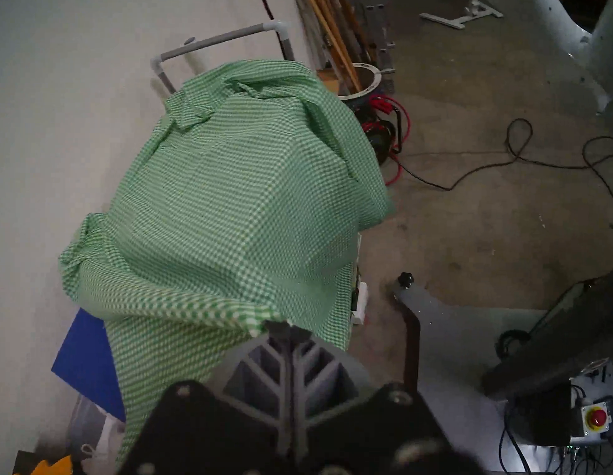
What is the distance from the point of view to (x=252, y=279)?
0.283 metres

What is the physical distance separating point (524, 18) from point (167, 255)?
327.5 cm

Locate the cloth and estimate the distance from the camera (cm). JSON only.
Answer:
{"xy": [224, 219], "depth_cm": 32.3}

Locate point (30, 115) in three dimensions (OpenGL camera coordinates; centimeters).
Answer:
(-39.6, 18.1, -35.9)

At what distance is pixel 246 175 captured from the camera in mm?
353

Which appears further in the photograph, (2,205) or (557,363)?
(557,363)

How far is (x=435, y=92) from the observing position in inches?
73.42

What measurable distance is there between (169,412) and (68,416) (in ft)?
1.746

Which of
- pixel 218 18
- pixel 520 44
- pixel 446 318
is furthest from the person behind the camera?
pixel 520 44

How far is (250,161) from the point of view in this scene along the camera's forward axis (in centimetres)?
36.6

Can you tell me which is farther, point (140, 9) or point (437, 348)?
point (437, 348)

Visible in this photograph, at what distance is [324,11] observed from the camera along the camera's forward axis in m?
1.488

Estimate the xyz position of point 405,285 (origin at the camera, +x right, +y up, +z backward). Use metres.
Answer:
(0.373, -0.179, -1.130)

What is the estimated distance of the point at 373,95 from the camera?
5.126ft

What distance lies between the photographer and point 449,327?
1.060 meters

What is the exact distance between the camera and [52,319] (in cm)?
39.2

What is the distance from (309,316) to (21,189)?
1.423 ft

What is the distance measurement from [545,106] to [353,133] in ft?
5.997
